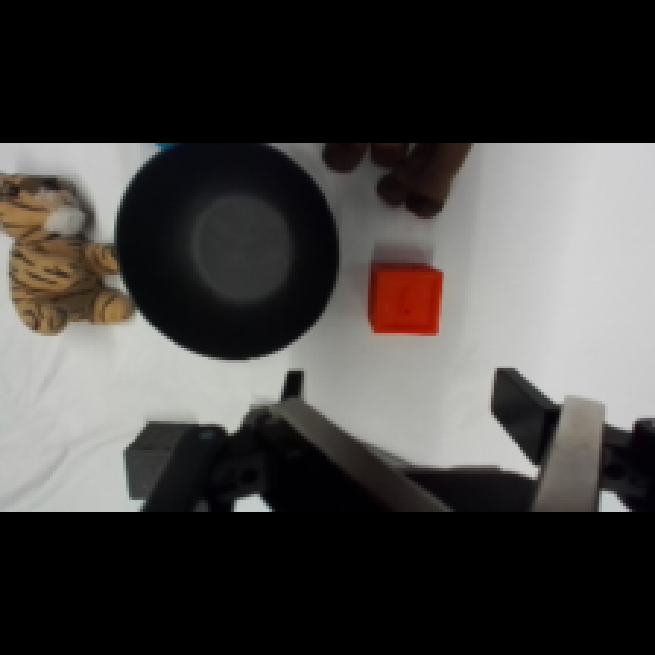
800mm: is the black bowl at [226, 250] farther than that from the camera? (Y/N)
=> N.
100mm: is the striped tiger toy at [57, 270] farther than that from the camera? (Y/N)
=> Y.
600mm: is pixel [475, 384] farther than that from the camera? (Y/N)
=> N.
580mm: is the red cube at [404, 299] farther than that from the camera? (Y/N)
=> N.
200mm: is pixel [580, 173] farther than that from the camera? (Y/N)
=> Y.
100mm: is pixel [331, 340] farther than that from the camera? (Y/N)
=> Y.
